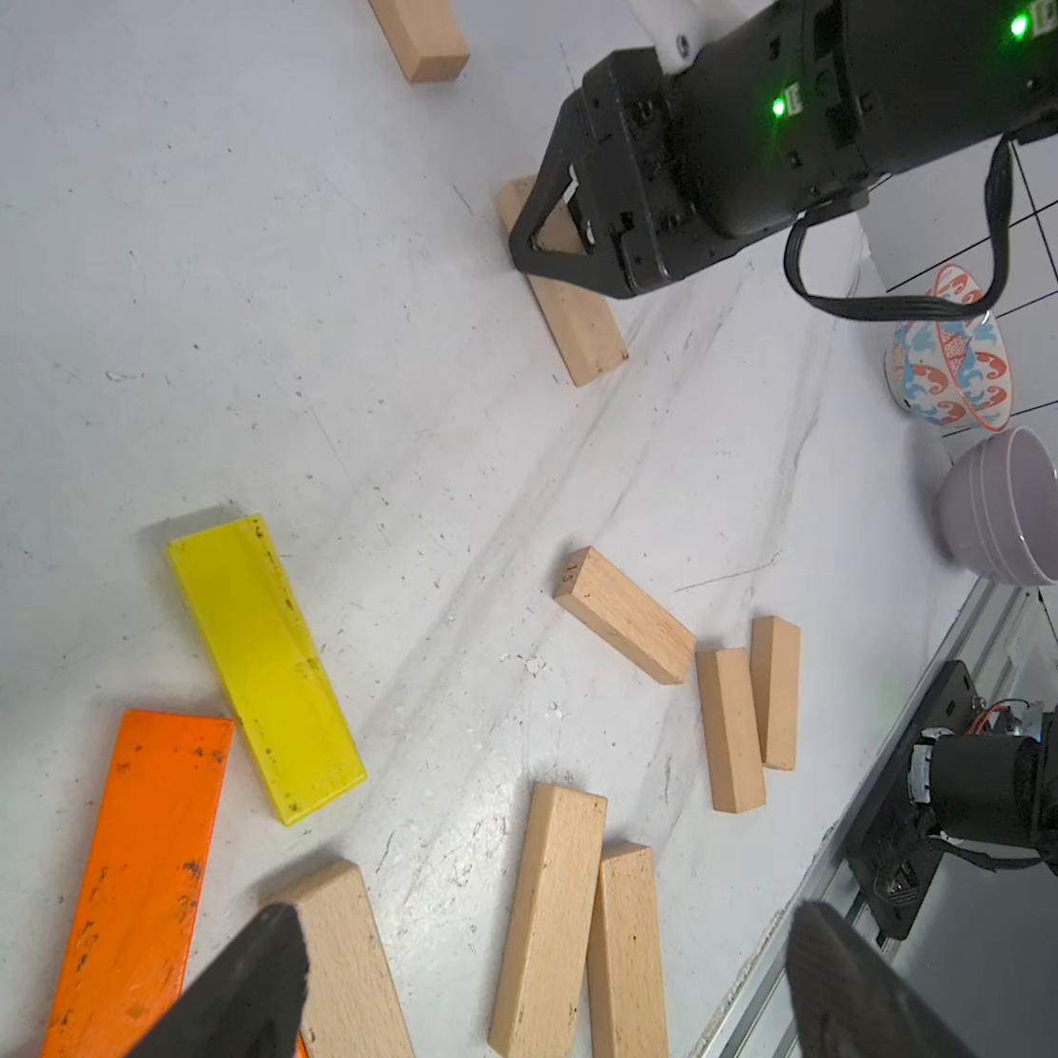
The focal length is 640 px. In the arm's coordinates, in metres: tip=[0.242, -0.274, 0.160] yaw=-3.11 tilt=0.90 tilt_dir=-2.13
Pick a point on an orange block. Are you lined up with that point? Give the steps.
Orange block: pixel (157, 813)
Spot straight below the gripper: (290, 830)
Error right in the image ≈ -0.037 m
Error up in the image ≈ 0.007 m
Image right, in the arm's axes = (cos(yaw), sin(yaw)) = (cos(-3.11), sin(-3.11)) = (-1.000, -0.032)
Image up, in the arm's axes = (-sin(yaw), cos(yaw)) = (0.032, -1.000)
Move = error right × image right + error up × image up = -0.037 × (-1.000, -0.032) + 0.007 × (0.032, -1.000) = (0.037, -0.006) m
New position = tip + move = (0.242, -0.274) + (0.037, -0.006) = (0.279, -0.280) m
Length of the move = √(0.037² + (-0.006)²) = 0.037 m
Lined up (within 0.02 m)? 0.037 ≥ 0.02, so no
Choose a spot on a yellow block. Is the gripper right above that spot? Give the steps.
Yellow block: pixel (227, 561)
Spot straight below the gripper: (290, 830)
Error right in the image ≈ -0.027 m
Error up in the image ≈ 0.076 m
Image right, in the arm's axes = (cos(yaw), sin(yaw)) = (cos(-3.11), sin(-3.11)) = (-1.000, -0.032)
Image up, in the arm's axes = (-sin(yaw), cos(yaw)) = (0.032, -1.000)
Move = error right × image right + error up × image up = -0.027 × (-1.000, -0.032) + 0.076 × (0.032, -1.000) = (0.029, -0.075) m
New position = tip + move = (0.242, -0.274) + (0.029, -0.075) = (0.271, -0.349) m
Length of the move = √(0.029² + (-0.075)²) = 0.080 m
Lined up (within 0.02 m)? 0.080 ≥ 0.02, so no
